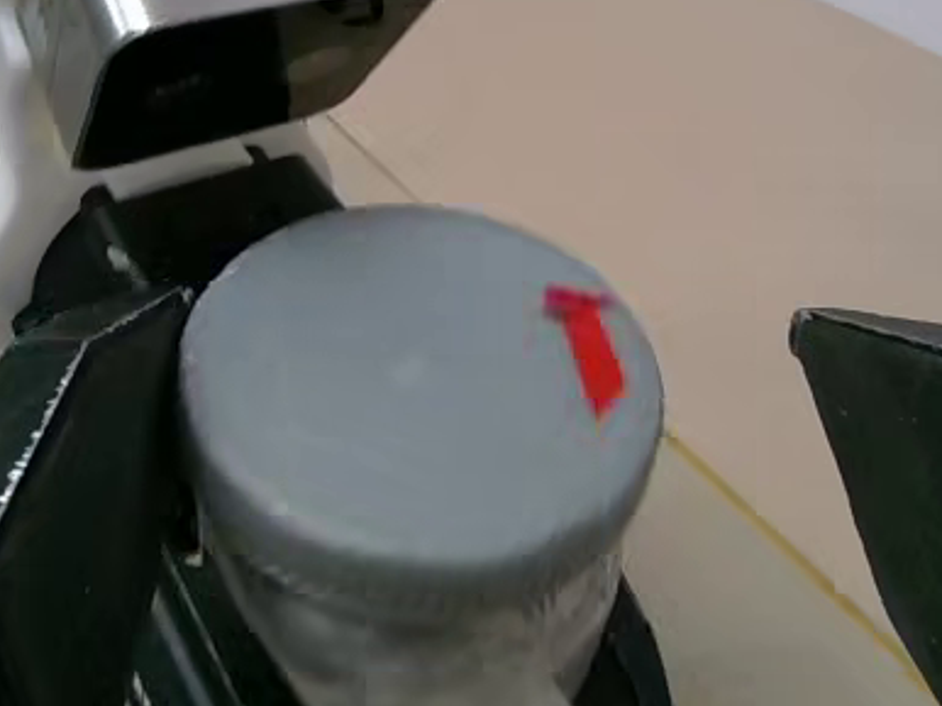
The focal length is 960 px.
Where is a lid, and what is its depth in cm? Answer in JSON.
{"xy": [423, 392], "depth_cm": 9.0}
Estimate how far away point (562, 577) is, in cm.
8.4
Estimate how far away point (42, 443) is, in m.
0.06
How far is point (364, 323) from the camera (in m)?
0.10
